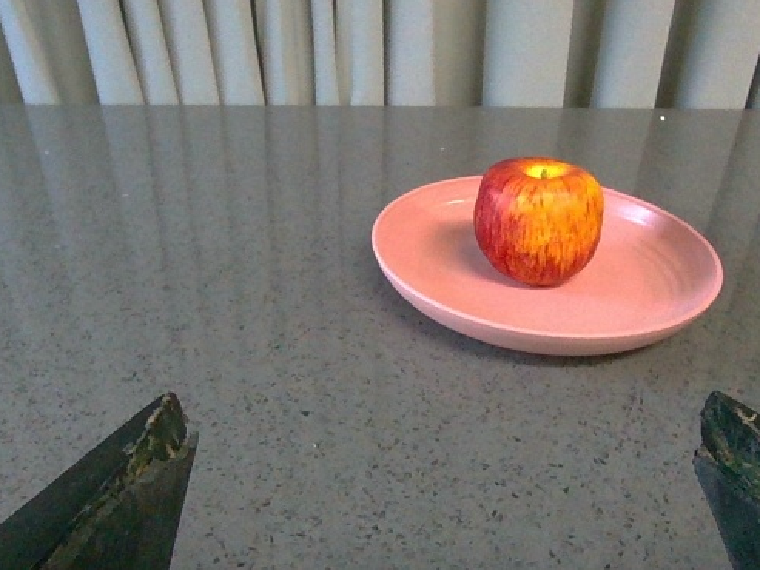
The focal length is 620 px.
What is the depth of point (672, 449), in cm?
24.9
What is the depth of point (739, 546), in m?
0.09
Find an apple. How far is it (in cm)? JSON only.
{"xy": [540, 205], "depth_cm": 31.8}
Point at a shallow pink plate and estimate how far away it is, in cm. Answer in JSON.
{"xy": [652, 278], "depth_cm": 35.5}
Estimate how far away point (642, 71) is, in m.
0.69
